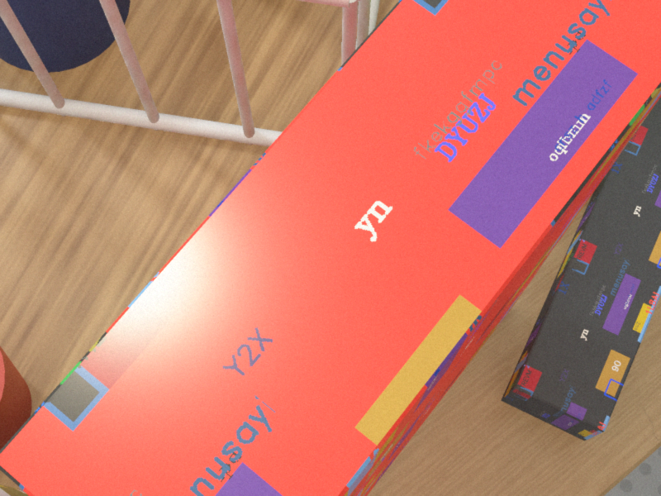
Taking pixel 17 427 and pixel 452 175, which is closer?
pixel 452 175

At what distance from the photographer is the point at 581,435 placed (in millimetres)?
488

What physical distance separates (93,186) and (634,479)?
3.366 ft

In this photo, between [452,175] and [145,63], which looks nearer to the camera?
[452,175]

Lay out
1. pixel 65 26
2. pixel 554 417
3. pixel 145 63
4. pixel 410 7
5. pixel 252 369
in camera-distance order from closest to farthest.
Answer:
1. pixel 252 369
2. pixel 410 7
3. pixel 554 417
4. pixel 65 26
5. pixel 145 63

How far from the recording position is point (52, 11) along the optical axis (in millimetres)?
502

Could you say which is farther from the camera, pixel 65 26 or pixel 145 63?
pixel 145 63

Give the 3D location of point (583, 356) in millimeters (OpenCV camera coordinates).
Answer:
(117, 50, 469)

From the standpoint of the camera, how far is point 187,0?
0.569 m

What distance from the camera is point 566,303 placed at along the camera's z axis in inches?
18.74

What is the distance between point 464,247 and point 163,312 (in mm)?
66

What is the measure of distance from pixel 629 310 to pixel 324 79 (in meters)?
0.204

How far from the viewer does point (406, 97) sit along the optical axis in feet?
0.746

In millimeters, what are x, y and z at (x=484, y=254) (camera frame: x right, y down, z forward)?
(33, 1, 217)

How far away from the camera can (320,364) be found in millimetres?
210

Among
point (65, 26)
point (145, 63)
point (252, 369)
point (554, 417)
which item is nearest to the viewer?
point (252, 369)

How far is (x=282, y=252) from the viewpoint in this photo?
21.7 cm

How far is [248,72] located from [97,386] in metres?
0.369

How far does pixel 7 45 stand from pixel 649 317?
1.155 feet

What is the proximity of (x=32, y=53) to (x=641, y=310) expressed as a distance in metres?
0.313

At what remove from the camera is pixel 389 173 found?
22.2 cm

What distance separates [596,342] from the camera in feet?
1.544

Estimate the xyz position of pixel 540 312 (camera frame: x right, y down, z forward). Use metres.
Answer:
(0.106, 0.033, 0.509)
